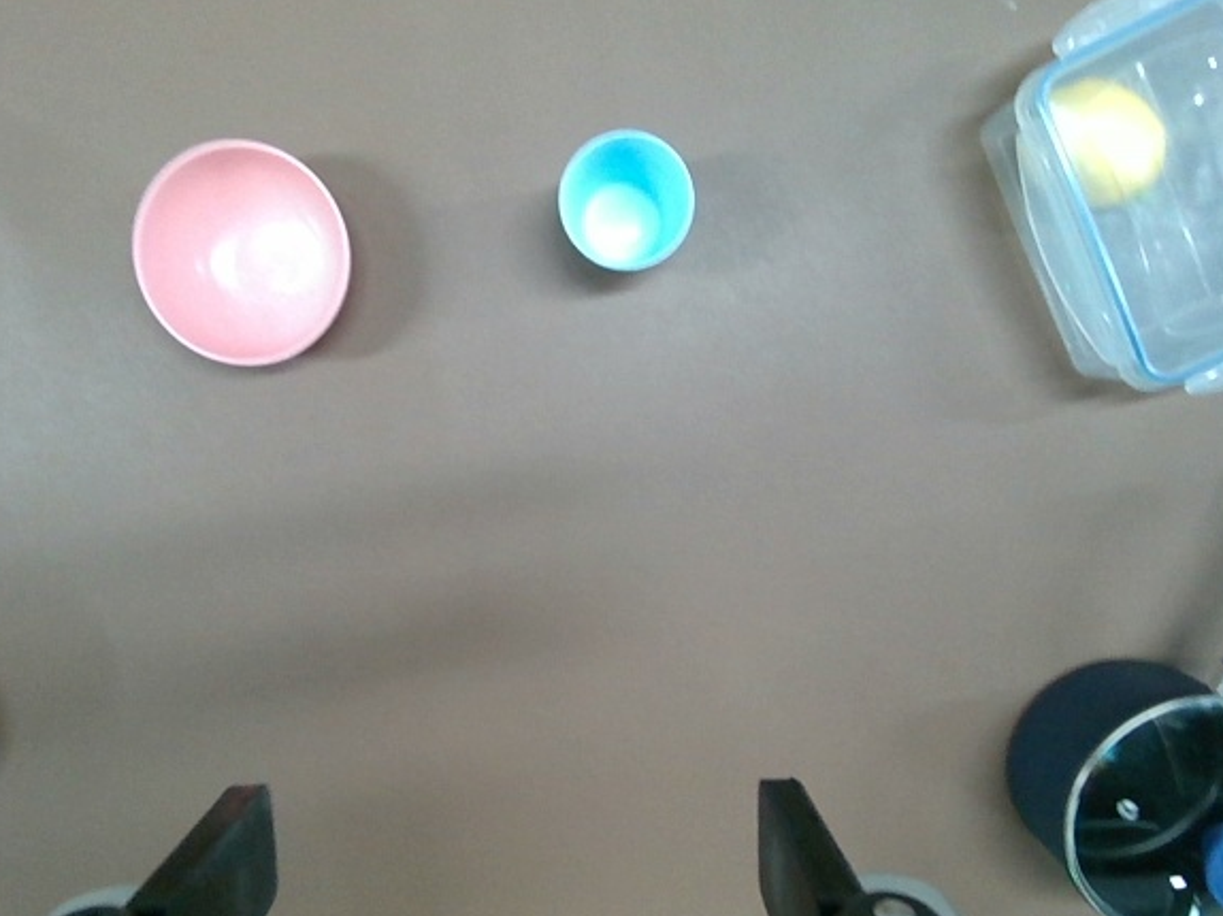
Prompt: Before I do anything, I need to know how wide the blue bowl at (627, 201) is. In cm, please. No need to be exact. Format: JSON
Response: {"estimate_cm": 8}

